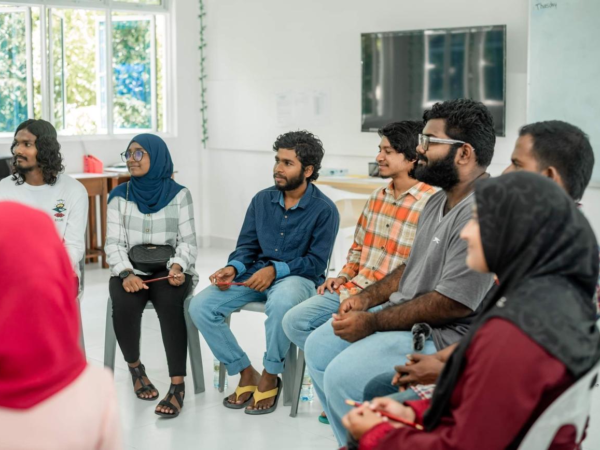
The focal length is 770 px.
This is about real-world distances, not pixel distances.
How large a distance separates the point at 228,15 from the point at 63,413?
6476 mm

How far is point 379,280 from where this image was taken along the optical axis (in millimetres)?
2980

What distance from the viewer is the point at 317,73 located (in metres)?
6.66

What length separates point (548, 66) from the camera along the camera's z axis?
17.1ft

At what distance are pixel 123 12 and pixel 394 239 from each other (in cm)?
515

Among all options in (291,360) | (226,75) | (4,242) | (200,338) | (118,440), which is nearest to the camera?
(4,242)

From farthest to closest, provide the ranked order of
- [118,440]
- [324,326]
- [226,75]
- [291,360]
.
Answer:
[226,75] → [291,360] → [324,326] → [118,440]

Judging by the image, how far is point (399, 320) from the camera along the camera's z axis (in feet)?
8.44

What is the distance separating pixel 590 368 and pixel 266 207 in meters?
2.31

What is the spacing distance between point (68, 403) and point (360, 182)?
455 centimetres

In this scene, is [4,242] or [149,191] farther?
[149,191]

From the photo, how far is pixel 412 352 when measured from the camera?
8.09 feet

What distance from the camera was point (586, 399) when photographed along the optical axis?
5.17 ft

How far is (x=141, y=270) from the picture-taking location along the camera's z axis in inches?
143

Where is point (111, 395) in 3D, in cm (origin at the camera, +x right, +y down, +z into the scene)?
(-36, 33, 146)

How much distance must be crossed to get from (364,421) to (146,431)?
1711 millimetres

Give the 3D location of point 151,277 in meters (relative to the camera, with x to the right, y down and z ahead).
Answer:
(-0.71, 0.25, 3.63)

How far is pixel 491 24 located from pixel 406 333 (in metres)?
3.63

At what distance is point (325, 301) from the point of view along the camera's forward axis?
3.20 meters

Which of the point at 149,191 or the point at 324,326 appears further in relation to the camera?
the point at 149,191

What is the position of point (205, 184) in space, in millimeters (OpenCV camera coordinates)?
(-976, -418, 7877)

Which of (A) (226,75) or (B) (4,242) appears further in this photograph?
(A) (226,75)

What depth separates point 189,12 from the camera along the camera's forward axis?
757cm
